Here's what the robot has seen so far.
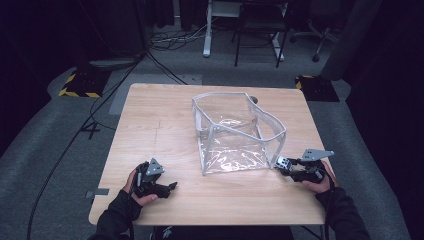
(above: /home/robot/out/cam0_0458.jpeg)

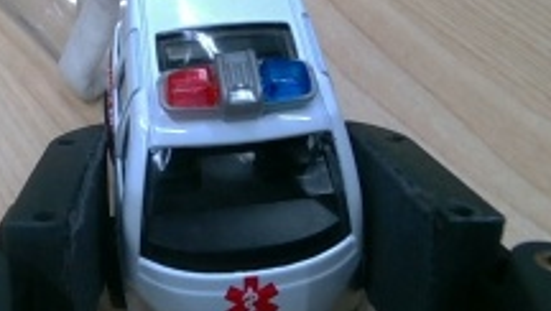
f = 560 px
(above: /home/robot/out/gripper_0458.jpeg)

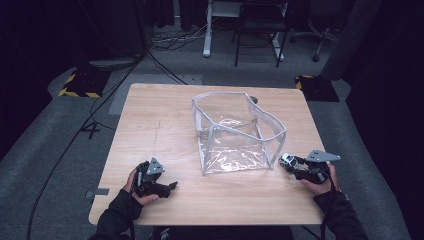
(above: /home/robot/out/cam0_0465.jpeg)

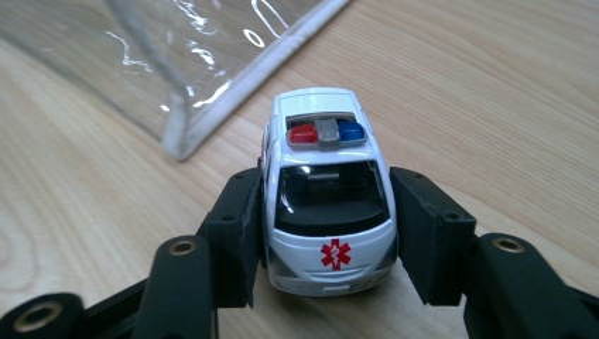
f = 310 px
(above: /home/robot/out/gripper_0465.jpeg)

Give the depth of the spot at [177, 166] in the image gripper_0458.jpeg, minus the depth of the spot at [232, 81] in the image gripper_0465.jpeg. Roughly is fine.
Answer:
-3 inches.
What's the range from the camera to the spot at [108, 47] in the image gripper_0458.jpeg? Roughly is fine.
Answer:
4 inches.
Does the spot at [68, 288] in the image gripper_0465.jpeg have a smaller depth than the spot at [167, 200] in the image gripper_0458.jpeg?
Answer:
No.
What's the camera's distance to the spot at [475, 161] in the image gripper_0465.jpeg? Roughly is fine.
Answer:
5 inches.
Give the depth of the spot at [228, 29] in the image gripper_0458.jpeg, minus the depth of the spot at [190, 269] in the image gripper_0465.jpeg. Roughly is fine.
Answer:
1 inch.
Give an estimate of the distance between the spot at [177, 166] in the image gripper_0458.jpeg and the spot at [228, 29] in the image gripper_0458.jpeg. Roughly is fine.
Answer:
1 inch.
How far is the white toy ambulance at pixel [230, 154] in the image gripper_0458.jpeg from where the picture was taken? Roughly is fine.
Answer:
3 inches.
